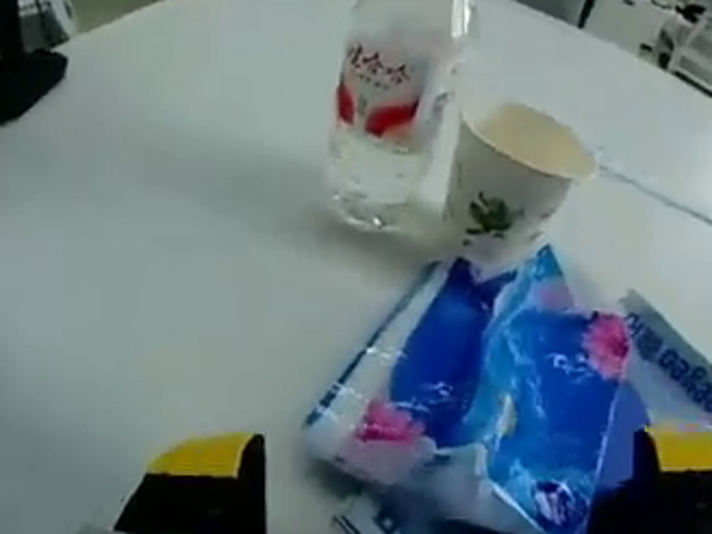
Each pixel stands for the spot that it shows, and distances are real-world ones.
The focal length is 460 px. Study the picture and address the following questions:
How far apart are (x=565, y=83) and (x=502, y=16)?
0.26 m

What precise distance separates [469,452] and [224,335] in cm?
12.4

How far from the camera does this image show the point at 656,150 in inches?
16.78

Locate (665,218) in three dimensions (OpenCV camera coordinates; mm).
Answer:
(268, -41, 334)

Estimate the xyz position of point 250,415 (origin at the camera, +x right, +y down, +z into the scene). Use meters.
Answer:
(-0.045, 0.061, 0.180)

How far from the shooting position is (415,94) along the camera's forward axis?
0.19m

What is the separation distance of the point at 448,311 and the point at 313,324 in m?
0.06

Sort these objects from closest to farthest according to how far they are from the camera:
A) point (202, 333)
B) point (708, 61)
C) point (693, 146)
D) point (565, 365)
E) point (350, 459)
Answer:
point (350, 459)
point (565, 365)
point (202, 333)
point (693, 146)
point (708, 61)

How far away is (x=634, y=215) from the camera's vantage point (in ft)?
1.07

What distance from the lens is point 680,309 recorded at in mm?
260

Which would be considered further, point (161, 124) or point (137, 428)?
point (161, 124)

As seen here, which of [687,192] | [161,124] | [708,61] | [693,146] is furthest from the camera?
[708,61]

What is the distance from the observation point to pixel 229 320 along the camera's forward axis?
20.9 cm

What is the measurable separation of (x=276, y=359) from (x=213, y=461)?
10.4 cm

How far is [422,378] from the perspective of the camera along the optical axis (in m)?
0.18

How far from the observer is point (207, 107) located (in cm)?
32.1

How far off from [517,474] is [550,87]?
0.47 metres

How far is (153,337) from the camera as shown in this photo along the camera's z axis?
0.20 m

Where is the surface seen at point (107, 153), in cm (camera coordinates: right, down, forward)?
(-17.0, -7.1, 27.0)

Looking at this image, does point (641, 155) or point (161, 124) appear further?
point (641, 155)

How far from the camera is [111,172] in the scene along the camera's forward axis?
10.20 inches

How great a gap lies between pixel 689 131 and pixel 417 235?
526 millimetres

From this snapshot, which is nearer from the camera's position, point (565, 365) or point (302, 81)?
point (565, 365)
